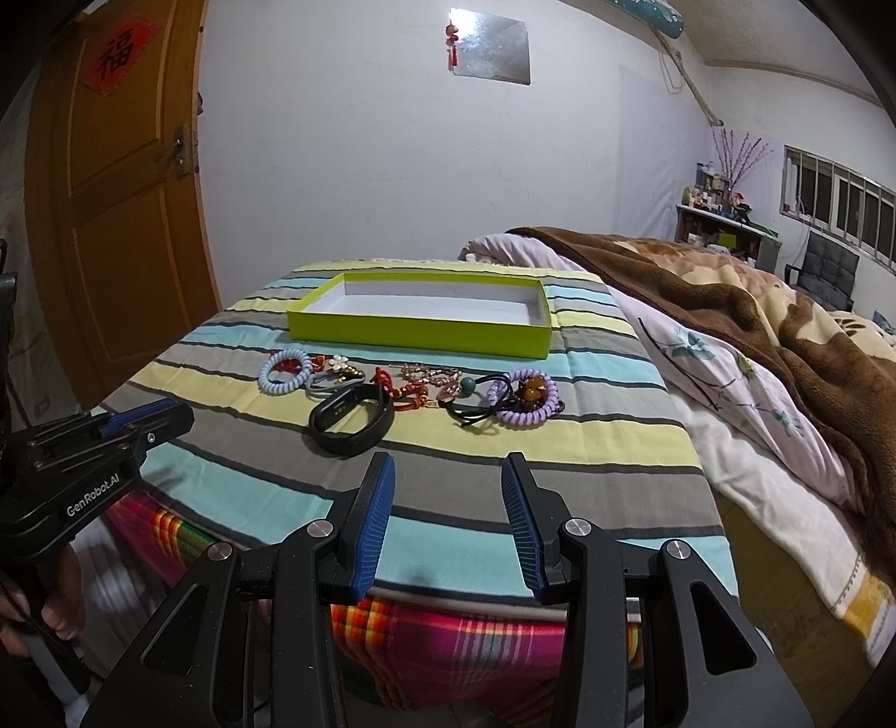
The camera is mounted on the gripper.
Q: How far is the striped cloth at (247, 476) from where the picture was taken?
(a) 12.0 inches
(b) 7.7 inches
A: (b)
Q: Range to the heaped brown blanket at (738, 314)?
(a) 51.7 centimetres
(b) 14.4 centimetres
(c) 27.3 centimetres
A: (a)
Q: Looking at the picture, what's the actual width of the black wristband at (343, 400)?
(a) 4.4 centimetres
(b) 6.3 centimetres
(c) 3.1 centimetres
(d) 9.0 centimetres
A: (b)
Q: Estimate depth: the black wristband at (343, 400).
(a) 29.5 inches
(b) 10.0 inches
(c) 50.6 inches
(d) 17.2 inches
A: (b)
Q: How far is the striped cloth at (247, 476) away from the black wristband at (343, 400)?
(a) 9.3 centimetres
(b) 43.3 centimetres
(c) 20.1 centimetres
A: (a)
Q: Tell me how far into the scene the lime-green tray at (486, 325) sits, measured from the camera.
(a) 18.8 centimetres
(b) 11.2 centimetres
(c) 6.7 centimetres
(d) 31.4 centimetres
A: (d)
